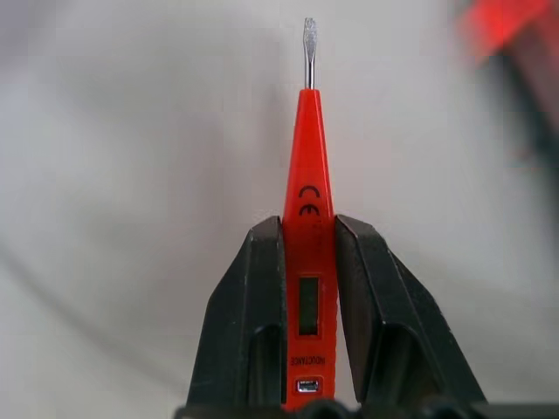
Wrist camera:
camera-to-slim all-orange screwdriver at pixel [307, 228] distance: 9.0 centimeters
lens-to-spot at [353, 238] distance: 8.0 centimeters
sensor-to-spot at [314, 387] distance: 9.3 centimeters
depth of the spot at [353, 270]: 7.4 centimeters
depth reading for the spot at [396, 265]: 7.1 centimeters
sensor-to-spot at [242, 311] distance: 6.4 centimeters
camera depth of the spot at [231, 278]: 7.1 centimeters
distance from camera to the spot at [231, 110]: 11.3 centimeters
